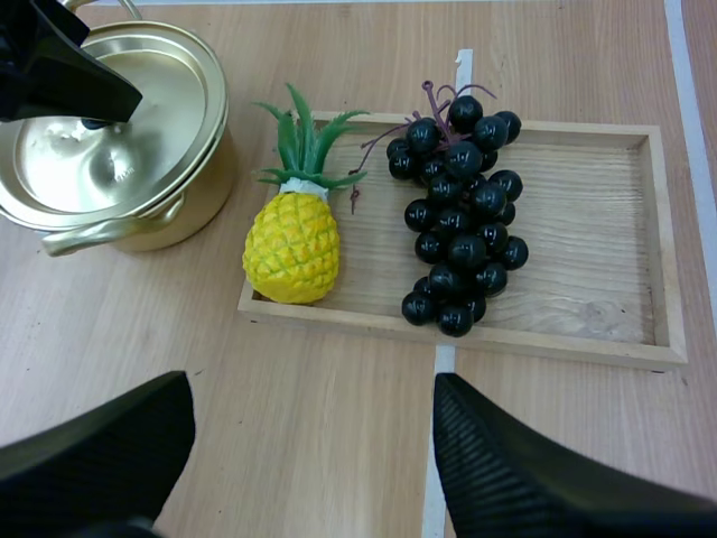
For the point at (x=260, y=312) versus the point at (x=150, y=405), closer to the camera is the point at (x=150, y=405).
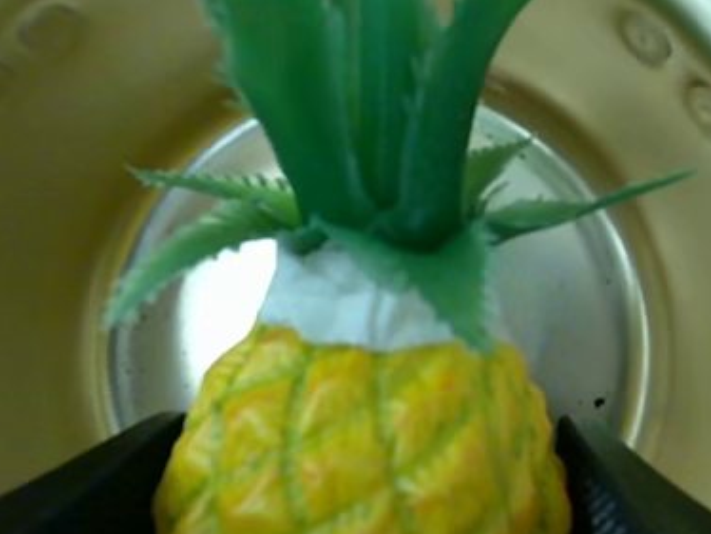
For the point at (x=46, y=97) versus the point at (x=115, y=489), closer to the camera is the point at (x=115, y=489).
